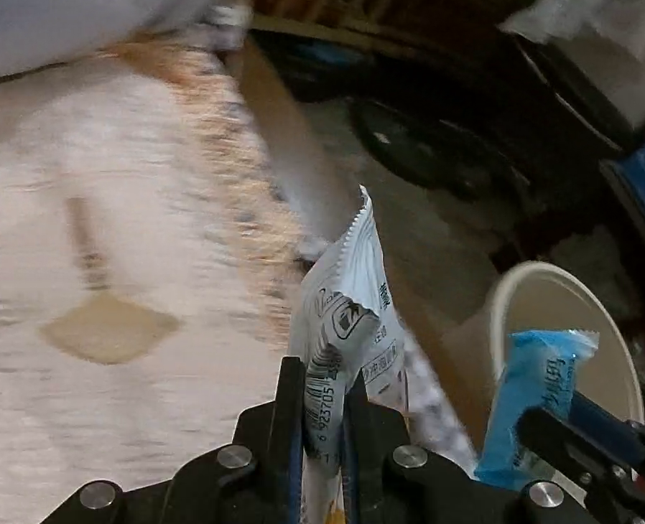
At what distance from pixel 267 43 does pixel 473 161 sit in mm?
733

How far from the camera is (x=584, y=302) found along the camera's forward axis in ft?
1.503

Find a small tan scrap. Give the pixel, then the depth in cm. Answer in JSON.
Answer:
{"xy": [109, 333], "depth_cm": 21.1}

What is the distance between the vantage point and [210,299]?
0.243 m

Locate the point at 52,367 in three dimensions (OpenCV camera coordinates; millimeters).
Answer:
(-138, 54, 191)

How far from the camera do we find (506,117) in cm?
133.1

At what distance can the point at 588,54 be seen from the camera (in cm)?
95.4

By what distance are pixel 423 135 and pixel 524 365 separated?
1231 millimetres

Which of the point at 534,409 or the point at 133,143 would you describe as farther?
the point at 133,143

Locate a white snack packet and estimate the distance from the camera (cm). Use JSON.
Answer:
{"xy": [350, 322], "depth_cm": 9.8}

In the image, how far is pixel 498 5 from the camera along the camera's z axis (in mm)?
1109

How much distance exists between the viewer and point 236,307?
246 mm

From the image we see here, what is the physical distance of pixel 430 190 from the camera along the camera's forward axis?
4.027 feet

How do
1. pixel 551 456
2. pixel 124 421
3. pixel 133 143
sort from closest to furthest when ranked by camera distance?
pixel 551 456
pixel 124 421
pixel 133 143

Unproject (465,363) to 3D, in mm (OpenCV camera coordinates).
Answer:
(120, 85, 353)

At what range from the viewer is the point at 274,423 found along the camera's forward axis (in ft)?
0.287

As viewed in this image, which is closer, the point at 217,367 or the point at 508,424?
the point at 508,424

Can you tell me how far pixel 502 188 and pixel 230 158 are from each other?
1.329 meters

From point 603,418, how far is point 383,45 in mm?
1182
